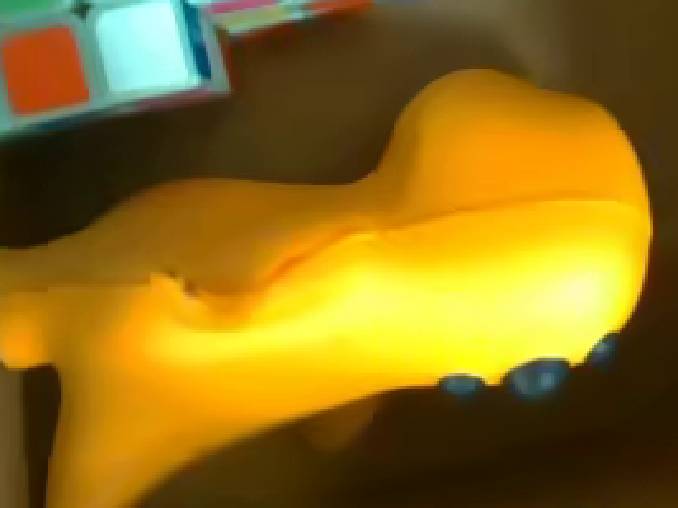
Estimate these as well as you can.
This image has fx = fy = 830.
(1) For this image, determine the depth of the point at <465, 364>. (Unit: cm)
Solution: 16.1 centimetres, roughly.
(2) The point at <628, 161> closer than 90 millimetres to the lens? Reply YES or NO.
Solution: NO.
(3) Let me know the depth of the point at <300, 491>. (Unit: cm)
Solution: Its depth is about 22.5 centimetres.
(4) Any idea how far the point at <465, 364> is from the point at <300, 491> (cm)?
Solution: Looks like 8.5 centimetres.
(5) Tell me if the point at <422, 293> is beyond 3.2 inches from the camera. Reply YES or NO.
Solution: YES.
